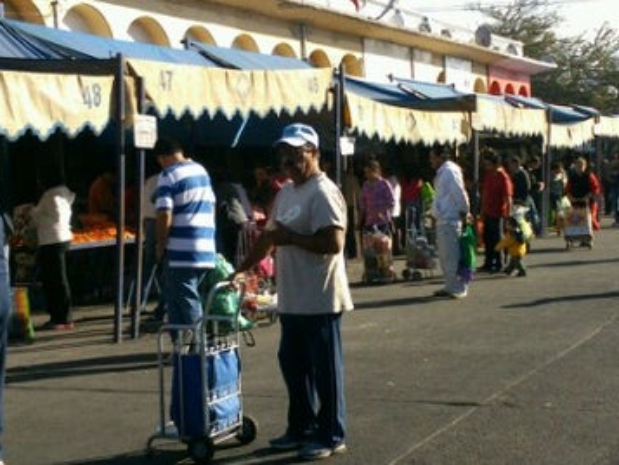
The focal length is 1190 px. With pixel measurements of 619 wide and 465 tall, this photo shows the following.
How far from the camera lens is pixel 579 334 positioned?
1049cm

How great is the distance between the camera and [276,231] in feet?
20.8

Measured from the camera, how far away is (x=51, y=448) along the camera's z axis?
7164mm

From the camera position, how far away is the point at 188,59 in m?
15.5

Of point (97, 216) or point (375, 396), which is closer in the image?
point (375, 396)

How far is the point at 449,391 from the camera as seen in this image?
818 cm

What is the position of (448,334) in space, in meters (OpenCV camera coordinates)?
(1.28, 0.94, 10.95)

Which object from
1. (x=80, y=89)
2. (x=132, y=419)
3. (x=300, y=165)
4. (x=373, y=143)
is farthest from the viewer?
(x=373, y=143)

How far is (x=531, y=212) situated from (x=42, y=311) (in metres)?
11.1

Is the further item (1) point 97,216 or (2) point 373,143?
(2) point 373,143

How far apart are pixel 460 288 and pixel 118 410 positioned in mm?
6550

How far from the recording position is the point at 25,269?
13.3 metres

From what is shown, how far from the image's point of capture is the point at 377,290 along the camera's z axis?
15.3 meters

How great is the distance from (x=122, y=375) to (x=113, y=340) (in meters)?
1.84

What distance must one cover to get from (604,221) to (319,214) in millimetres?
24688

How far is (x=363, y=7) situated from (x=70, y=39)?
15585mm

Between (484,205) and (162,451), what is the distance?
10021mm

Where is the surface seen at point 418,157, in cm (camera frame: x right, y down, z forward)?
(226, -156, 2452)

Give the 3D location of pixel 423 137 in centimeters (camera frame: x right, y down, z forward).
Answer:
(150, -124, 1553)

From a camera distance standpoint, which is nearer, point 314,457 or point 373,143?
point 314,457

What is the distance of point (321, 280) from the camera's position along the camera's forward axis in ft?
21.0

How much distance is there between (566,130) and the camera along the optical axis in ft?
75.2

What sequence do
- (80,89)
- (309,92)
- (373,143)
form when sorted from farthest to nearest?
(373,143) > (309,92) > (80,89)
